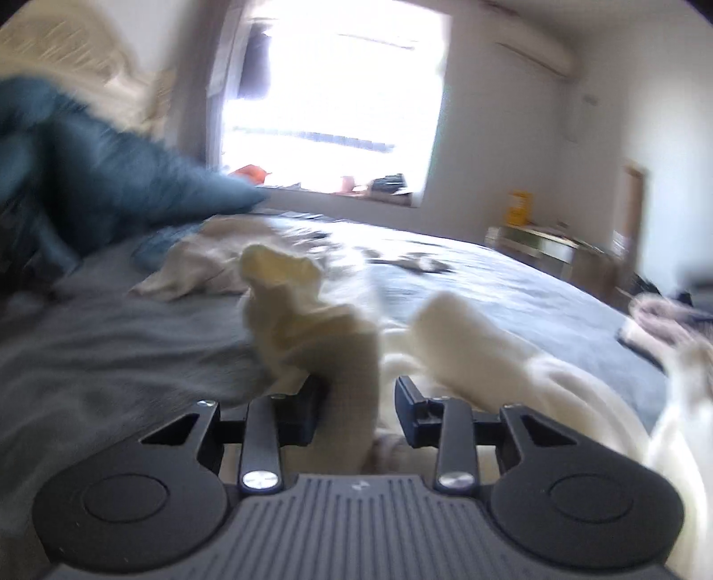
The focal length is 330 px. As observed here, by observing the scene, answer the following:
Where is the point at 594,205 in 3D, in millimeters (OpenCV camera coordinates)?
(1710, -732, 1897)

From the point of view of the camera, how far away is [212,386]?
0.826 ft

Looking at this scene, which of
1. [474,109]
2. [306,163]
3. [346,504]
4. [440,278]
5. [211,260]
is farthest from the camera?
[306,163]

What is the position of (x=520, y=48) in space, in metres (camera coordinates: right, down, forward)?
(1.279, -2.055, 1.822)

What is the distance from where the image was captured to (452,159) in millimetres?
2185

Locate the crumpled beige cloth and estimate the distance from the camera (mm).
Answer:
[201, 263], 491 mm

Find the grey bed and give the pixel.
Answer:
(512, 286)

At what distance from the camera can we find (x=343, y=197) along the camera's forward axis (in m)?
2.196

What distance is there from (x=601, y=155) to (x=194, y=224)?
261.9cm

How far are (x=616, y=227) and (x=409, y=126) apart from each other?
1856mm

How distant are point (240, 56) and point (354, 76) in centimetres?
106.6

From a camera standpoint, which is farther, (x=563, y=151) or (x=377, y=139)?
(x=377, y=139)

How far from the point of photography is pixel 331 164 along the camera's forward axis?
2.757 meters

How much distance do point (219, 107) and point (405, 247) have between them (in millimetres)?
1787

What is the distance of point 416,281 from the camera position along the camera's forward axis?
686 mm

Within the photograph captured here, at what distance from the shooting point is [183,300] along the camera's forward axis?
0.422 meters

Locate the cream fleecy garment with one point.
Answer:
(312, 330)

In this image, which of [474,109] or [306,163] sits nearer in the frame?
[474,109]

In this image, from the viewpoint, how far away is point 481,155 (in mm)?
2187

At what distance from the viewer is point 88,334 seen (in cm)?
27.0
